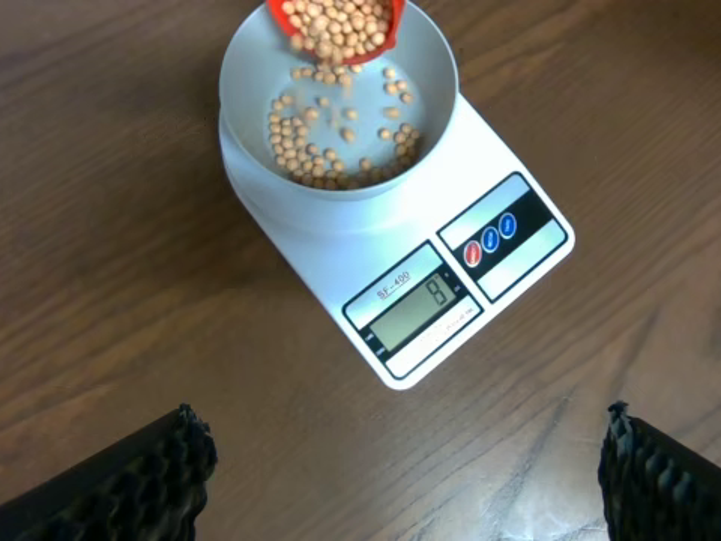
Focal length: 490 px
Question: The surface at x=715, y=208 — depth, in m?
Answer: In camera coordinates, the surface at x=715, y=208 has a depth of 0.311 m.

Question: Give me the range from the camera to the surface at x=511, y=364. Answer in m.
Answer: The surface at x=511, y=364 is at a depth of 0.297 m.

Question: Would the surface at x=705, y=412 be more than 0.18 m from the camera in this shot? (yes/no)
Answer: Yes

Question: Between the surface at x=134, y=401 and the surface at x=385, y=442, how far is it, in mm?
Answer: Between the surface at x=385, y=442 and the surface at x=134, y=401, the distance is 151 mm.

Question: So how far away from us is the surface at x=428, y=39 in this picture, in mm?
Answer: From the lens, the surface at x=428, y=39 is about 259 mm away.

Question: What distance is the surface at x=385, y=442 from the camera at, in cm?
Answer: Seen from the camera, the surface at x=385, y=442 lies at a depth of 29.1 cm.

